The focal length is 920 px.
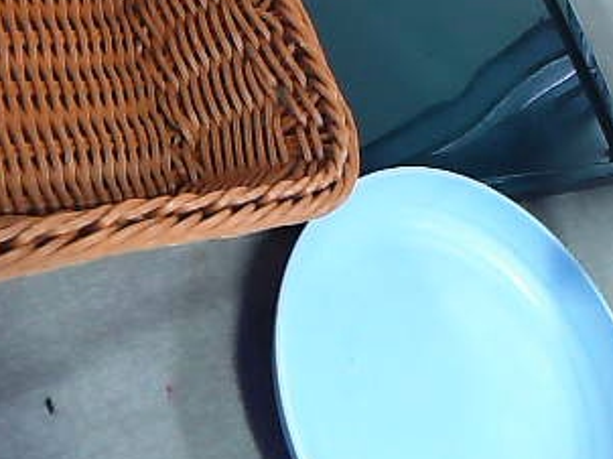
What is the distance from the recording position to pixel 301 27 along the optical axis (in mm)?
343

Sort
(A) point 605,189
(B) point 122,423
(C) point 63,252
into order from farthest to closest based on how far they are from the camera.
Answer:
(A) point 605,189, (B) point 122,423, (C) point 63,252

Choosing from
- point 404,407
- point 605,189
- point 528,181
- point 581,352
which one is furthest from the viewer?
point 605,189

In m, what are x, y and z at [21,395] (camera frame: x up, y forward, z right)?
(-0.053, 0.293, -0.091)

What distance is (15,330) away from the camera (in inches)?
11.84

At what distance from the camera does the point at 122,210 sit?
10.52 inches

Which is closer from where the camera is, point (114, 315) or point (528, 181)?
point (114, 315)

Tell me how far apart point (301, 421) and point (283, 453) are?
0.014m

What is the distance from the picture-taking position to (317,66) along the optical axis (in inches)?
13.33

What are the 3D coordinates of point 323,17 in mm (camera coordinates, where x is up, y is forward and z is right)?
(101, 448, 8)

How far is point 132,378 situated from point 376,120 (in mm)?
184

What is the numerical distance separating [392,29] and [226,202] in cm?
21.8

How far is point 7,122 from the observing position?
0.319 m

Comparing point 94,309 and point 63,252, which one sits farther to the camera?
point 94,309

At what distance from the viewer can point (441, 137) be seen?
0.461m

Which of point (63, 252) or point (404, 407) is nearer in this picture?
point (63, 252)

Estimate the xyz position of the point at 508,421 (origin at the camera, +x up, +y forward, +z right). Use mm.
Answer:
(-85, 404, 90)

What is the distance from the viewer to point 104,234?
0.261 meters

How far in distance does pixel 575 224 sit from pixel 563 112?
0.072 metres

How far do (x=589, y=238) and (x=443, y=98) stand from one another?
113 millimetres

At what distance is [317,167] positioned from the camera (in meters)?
0.322

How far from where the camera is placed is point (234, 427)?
32.9cm

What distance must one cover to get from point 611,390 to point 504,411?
0.232 ft
